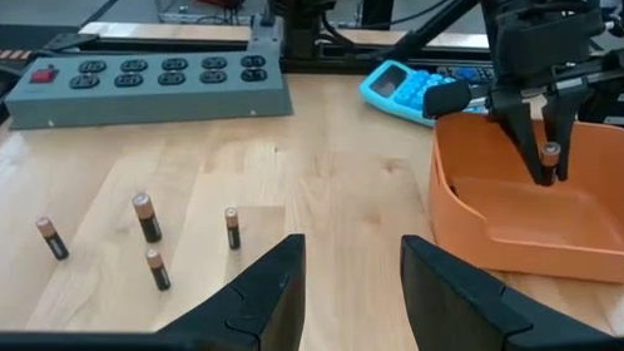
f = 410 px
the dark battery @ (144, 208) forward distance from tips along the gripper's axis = 21 cm
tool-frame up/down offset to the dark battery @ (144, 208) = down: 8 cm
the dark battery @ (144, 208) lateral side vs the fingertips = left
